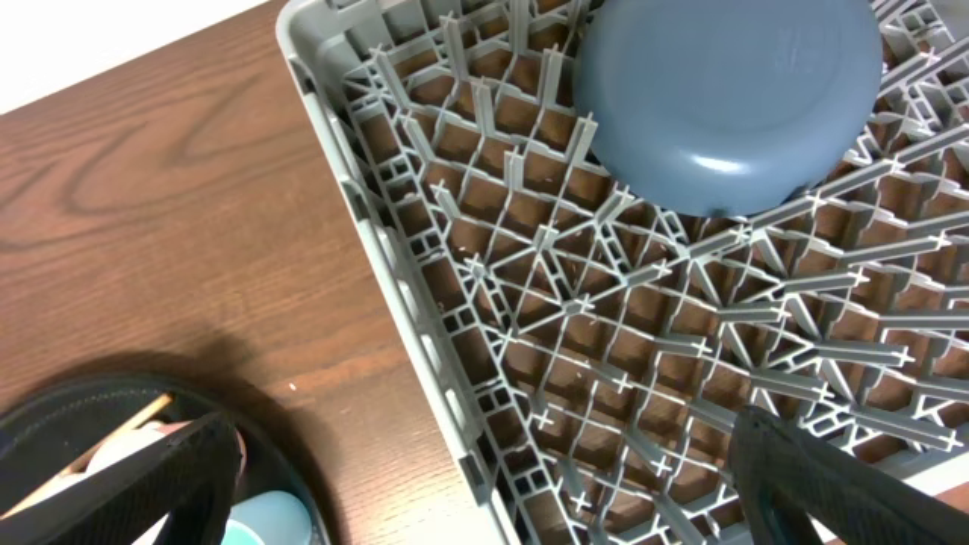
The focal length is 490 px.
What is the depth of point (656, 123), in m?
0.313
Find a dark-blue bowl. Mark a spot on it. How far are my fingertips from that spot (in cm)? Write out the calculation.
Where the fingertips would meet: pixel (479, 450), depth: about 9.5 cm
Dark-blue bowl: pixel (727, 91), depth: about 30.7 cm
Forward = object depth - fingertip depth = 30.7 - 9.5 = 21.2 cm
Right of the fingertips: about 15.6 cm
Down from the fingertips: about -14.7 cm
Distance = sqrt(forward^2 + right^2 + down^2) = sqrt(21.2^2 + 15.6^2 + (-14.7)^2) = 30.1 cm
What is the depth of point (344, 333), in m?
0.410
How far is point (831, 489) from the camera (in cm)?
6.8
